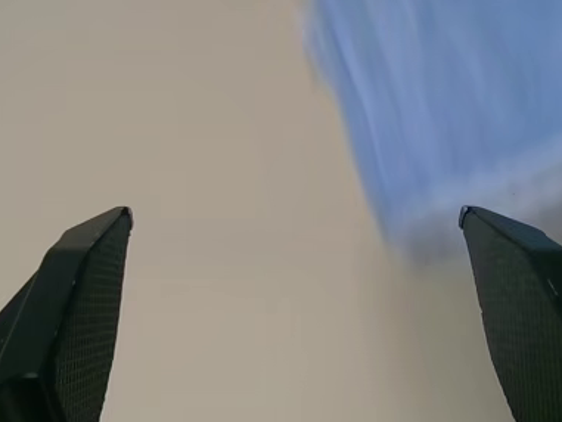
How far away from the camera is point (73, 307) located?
0.293 ft

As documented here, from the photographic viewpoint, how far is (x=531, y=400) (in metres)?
0.097

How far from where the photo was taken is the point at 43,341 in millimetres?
82

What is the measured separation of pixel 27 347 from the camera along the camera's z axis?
0.081m

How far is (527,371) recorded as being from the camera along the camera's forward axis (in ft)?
0.323

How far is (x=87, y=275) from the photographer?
0.316 feet

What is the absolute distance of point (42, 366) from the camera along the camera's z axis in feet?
0.257

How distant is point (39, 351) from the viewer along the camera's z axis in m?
0.080

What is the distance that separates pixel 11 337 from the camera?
0.083 m
